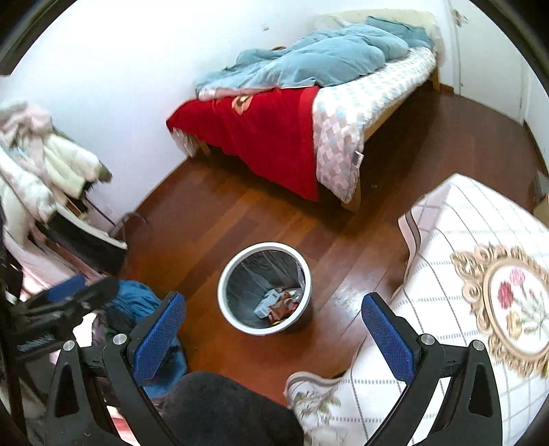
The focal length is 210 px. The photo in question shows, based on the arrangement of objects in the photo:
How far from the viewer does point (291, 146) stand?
723 millimetres

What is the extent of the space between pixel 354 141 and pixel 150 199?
1.631 m

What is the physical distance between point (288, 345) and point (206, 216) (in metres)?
0.839

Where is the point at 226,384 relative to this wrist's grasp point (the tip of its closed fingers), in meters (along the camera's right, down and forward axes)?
(-0.072, 0.193, 0.129)

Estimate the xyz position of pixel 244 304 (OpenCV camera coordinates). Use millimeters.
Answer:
(-87, 213, 615)

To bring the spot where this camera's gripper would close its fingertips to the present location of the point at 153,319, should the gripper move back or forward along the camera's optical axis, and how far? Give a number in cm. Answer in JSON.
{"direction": "back", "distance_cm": 5.0}

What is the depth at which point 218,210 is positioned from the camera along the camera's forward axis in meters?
1.171

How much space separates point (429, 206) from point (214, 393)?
0.534 metres

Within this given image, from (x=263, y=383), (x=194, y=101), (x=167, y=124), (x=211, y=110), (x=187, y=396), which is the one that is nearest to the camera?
(x=187, y=396)

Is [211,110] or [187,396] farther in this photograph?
[211,110]

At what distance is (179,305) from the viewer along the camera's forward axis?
0.100m

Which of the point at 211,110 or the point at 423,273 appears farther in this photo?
the point at 211,110

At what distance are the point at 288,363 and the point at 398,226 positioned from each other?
2.173 ft

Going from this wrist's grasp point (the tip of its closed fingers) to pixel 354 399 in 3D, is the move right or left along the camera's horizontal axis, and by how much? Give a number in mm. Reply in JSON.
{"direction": "right", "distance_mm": 100}

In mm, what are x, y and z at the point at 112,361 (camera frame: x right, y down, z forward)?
(-57, 46, 49)

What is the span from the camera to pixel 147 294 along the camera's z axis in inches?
30.23

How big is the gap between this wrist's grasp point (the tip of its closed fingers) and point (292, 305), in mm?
538

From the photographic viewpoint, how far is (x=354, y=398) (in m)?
0.190

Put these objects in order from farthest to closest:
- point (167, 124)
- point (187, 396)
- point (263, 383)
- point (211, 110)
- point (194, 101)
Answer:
point (167, 124) → point (194, 101) → point (211, 110) → point (263, 383) → point (187, 396)

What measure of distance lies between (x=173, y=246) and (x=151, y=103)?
1133mm

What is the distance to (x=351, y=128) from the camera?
50.5 centimetres

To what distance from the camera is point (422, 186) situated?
805mm

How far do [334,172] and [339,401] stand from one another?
0.603 m

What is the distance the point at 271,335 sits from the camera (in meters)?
0.689

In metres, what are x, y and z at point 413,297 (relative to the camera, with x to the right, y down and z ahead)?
(0.194, 0.089, 0.237)

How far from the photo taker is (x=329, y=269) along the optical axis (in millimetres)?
763
